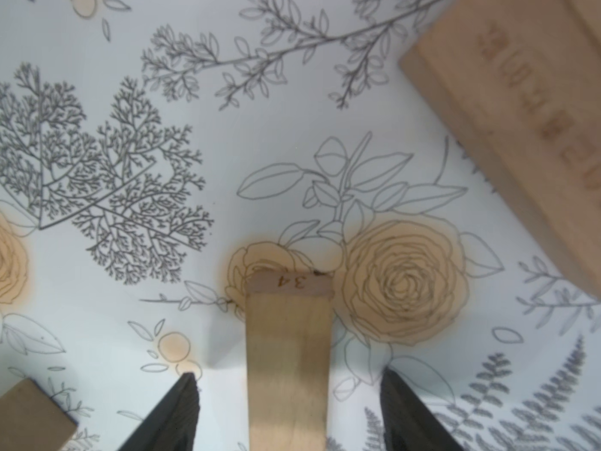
the move, not forward, that aims the claw at the plain wooden block at (288, 320) (cm)? Leave out the unit. Positive means left and up. +0.0, +2.8
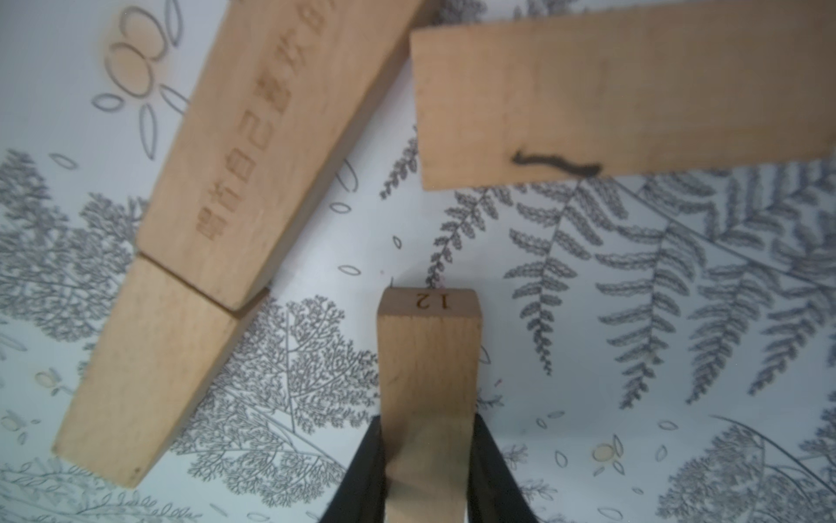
the move, not forward, that aims the claw at the held bar at (428, 362) (cm)? Leave out the unit. Count left and up as positive. -0.1, +3.6
